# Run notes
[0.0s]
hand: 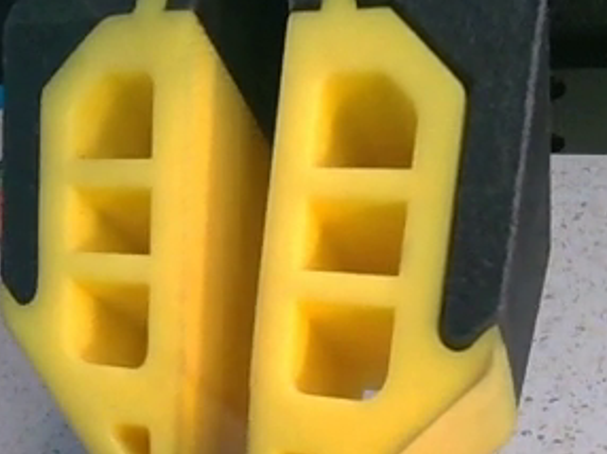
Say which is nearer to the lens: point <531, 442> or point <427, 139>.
point <427, 139>
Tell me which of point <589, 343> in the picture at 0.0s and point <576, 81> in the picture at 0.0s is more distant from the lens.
point <589, 343> in the picture at 0.0s
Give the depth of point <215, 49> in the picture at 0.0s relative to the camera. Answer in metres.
0.100
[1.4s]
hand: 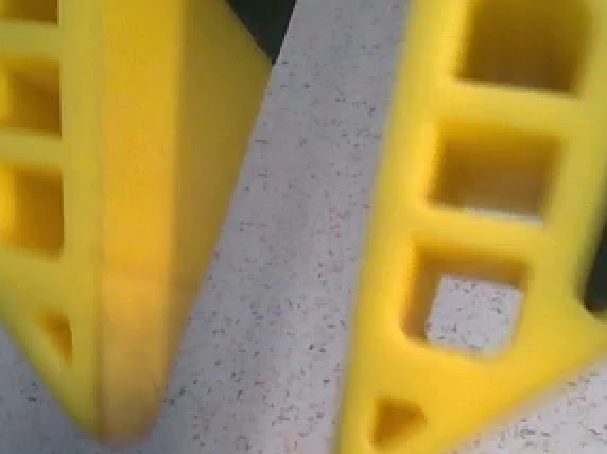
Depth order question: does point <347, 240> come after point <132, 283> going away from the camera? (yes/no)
yes
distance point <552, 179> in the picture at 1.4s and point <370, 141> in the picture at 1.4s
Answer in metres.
0.400
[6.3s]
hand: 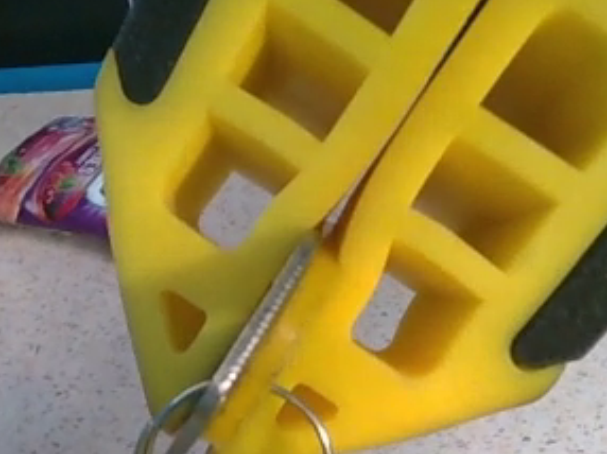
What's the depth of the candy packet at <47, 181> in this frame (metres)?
0.533
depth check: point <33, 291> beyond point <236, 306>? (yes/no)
yes
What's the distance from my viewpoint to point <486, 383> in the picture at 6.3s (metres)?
0.077
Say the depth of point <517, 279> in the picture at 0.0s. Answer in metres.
0.087
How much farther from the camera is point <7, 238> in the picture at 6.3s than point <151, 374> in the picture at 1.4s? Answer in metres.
0.439
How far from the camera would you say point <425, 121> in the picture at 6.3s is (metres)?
0.074
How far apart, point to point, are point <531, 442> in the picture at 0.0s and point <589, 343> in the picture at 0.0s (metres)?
0.061
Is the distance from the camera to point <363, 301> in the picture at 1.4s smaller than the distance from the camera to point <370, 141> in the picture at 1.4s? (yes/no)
yes
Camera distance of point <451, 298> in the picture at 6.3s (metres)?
0.080
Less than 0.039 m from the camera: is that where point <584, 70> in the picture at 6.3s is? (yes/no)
no
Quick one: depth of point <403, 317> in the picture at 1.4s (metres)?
0.077
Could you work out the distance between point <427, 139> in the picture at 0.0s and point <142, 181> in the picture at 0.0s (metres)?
0.033
